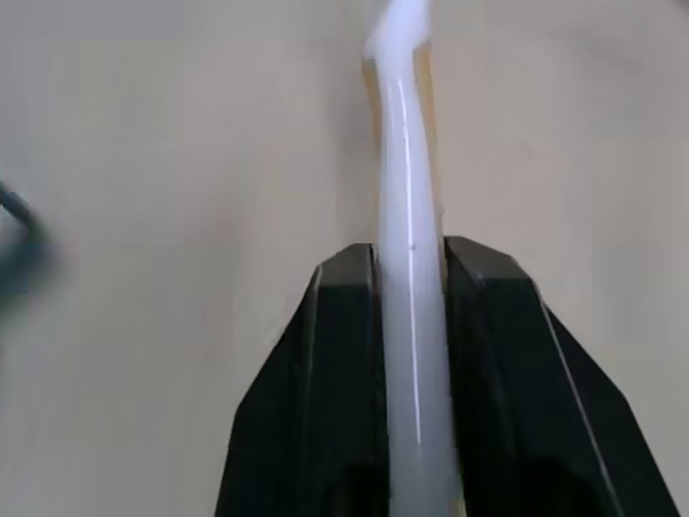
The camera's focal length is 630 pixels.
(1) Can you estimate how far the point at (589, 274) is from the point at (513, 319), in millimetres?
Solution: 104mm
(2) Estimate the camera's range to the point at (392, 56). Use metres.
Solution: 0.106m
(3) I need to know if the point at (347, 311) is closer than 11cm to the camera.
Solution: yes
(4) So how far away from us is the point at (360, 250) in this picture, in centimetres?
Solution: 8.8cm
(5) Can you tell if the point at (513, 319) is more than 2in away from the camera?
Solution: yes
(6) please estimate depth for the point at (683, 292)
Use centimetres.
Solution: 15.3cm
